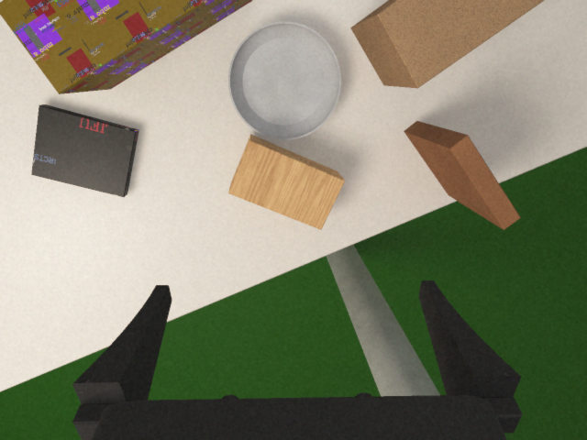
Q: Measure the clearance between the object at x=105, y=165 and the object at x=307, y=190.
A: 11.2 cm
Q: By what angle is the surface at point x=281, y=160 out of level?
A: 1 deg
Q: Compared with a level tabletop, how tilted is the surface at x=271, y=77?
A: 0 deg
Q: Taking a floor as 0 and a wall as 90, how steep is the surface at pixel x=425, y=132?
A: 90 deg
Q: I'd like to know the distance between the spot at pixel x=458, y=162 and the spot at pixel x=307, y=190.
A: 15.6 cm
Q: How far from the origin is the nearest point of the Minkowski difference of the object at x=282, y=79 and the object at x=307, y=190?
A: 0.7 cm
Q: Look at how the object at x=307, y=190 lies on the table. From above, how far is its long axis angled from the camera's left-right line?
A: 24 deg
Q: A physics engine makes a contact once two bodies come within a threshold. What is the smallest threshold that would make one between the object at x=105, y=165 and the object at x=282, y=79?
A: 11.0 cm
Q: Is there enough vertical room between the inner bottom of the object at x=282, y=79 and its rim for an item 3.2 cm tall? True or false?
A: false
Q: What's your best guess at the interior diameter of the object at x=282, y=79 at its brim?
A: 11.6 cm
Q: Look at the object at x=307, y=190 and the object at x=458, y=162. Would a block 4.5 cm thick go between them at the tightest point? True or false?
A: true
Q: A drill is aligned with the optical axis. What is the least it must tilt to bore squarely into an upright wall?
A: 71 deg
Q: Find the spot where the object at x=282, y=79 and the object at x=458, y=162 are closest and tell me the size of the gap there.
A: 9.1 cm
